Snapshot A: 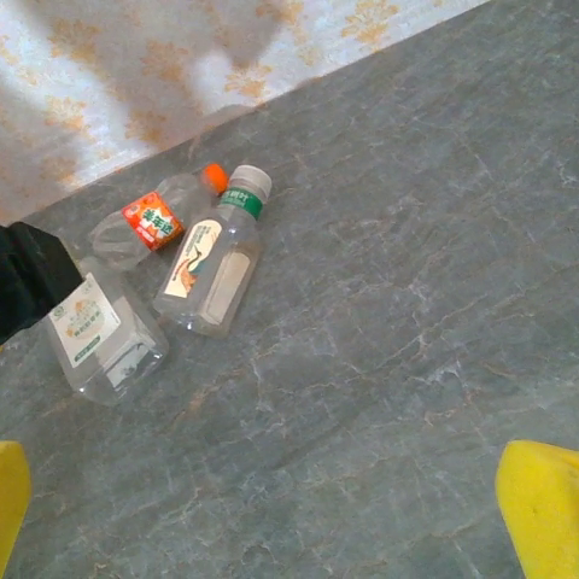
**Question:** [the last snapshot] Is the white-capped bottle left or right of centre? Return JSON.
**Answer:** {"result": "left"}

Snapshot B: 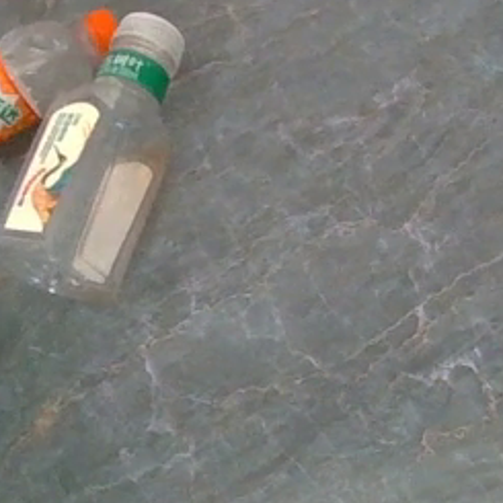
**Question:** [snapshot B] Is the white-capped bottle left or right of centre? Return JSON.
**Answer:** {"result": "left"}

